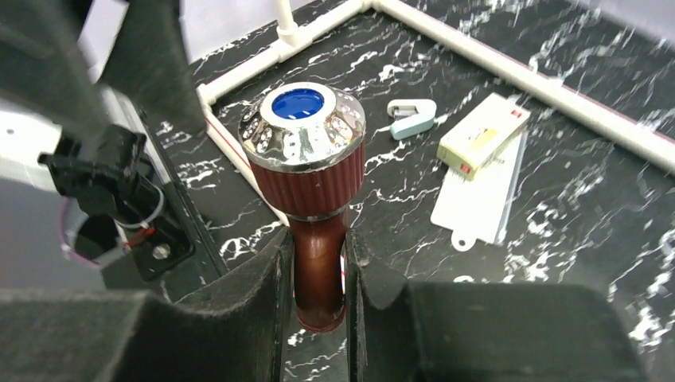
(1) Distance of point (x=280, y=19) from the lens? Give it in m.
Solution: 0.530 m.
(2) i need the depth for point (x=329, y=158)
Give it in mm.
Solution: 94 mm.
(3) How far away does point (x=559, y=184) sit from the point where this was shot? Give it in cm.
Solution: 41.1 cm.
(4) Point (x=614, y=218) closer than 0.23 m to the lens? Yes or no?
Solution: No.
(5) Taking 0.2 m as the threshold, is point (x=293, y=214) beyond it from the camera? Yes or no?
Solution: No.
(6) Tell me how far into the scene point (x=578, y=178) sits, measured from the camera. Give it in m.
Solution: 0.412 m.
